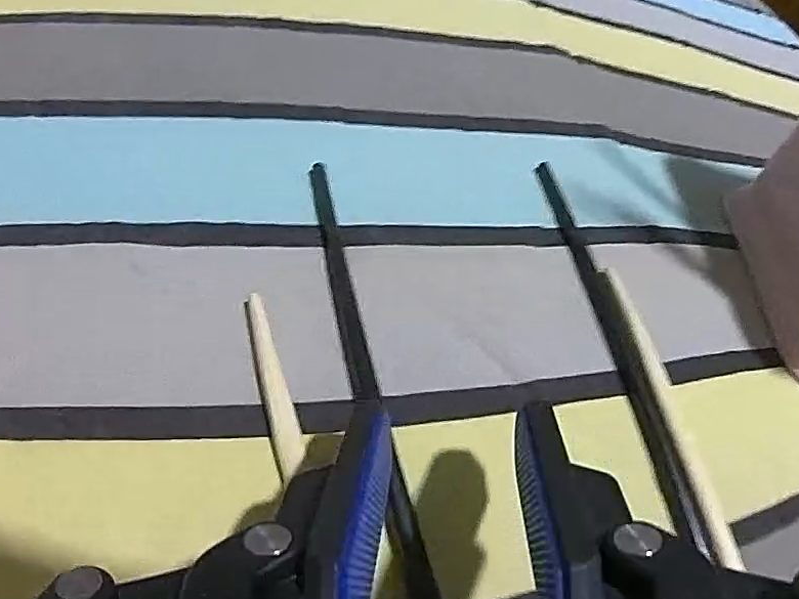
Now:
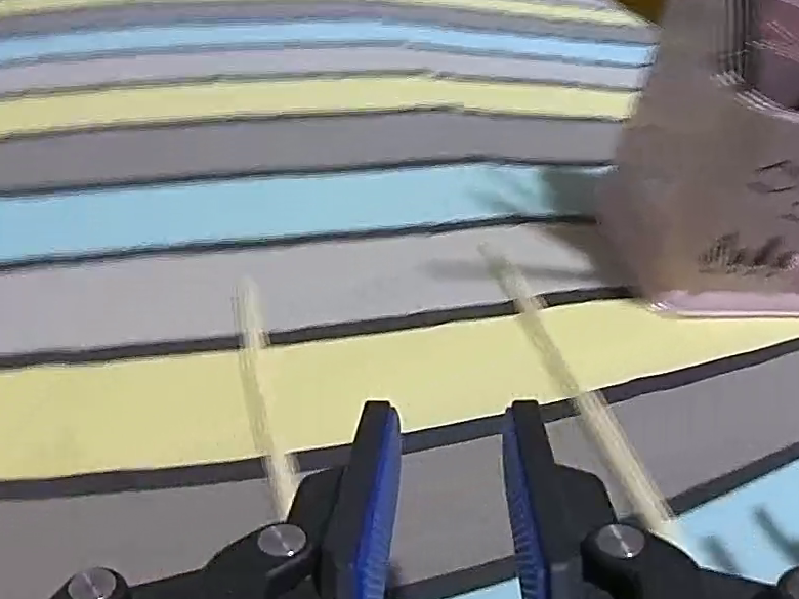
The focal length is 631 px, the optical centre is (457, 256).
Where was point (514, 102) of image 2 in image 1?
[625, 56]
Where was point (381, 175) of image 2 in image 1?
[470, 138]
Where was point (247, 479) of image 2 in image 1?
out of view
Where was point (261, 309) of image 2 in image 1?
[290, 359]
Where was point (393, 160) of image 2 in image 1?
[485, 116]
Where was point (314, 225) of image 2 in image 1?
[376, 211]
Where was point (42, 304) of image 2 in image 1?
out of view
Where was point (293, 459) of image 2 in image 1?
out of view
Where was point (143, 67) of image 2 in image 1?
out of view
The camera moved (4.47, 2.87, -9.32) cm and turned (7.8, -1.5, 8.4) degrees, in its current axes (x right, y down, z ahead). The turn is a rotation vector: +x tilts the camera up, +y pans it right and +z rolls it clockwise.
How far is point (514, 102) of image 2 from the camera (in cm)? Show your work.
Same point in image 1: (625, 56)
Lens distortion: too large to triangulate
Estimated depth: about 41.4 cm
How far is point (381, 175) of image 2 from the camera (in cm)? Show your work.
Same point in image 1: (470, 138)
Lens distortion: small
Without the rotation = (470, 138) rotated by (-7.8, 1.5, -8.4) degrees = (475, 223)
Parallax in x = 475 - 381 = 94 px
Pixels from centre = 475 - 457 = 18 px
Depth = (focal length * move right - pixels from centre * move ahead) / parallax = (631 * 4.47 - 18 * (-9.32)) / 94 = (2820.57 - (-167.76)) / 94 = 2988.33 / 94 = 31.8 cm
